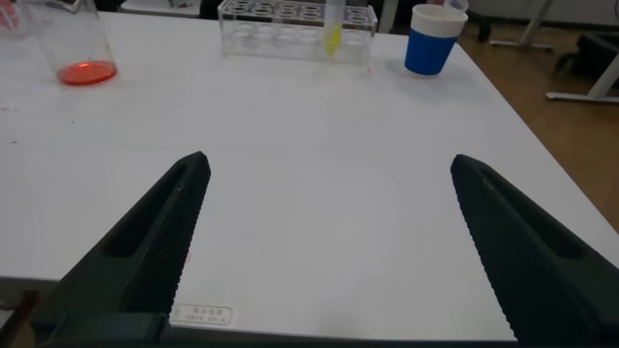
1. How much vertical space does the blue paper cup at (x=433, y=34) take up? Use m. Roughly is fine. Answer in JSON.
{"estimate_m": 0.09}
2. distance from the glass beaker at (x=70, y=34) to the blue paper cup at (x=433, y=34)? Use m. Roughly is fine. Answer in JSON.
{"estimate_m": 0.47}
